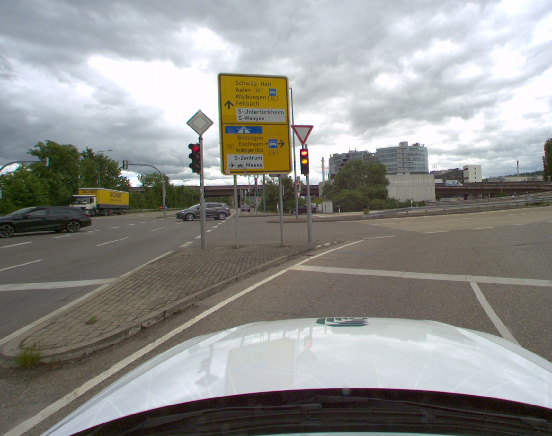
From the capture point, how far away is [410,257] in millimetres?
7616

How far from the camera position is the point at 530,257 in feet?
22.0

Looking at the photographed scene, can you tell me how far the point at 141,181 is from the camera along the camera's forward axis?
86.6 meters

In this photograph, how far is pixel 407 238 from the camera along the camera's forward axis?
11768mm

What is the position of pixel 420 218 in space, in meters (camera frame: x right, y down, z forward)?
(10.92, 0.07, 21.95)

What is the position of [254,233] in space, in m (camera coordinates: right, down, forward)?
(-0.93, 0.77, 16.40)

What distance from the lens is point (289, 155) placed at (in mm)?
10469

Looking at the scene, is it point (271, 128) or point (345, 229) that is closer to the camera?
point (271, 128)

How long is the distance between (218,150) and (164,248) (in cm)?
422

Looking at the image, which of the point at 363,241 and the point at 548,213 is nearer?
the point at 363,241

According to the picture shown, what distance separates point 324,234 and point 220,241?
4.65 metres

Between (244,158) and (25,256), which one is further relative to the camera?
(25,256)

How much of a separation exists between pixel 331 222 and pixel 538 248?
14.6 metres

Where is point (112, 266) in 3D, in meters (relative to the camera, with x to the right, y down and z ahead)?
(-3.90, 1.17, 8.79)

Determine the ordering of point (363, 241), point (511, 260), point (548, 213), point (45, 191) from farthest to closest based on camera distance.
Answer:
point (45, 191) > point (548, 213) > point (363, 241) > point (511, 260)

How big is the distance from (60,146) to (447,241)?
51.9 metres

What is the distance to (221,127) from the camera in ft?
34.0

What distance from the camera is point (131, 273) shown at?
25.7ft

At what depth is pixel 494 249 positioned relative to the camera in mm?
8021

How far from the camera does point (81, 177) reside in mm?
55897

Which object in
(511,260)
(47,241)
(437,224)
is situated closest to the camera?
(511,260)

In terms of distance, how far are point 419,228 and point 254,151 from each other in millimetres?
9739

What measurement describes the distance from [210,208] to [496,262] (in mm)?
27093
